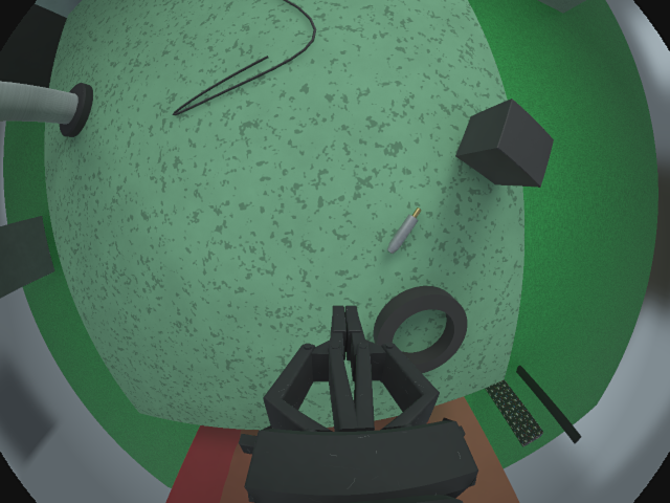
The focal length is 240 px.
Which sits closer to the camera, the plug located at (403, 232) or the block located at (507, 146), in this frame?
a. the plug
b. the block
b

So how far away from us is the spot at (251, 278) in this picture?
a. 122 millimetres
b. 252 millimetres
b

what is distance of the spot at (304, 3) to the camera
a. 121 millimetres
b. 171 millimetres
b

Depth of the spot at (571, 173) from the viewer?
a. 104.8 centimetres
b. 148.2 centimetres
a

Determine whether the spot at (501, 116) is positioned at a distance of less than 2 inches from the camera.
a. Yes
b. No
b

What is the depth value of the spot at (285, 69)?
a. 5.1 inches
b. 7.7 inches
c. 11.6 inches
b

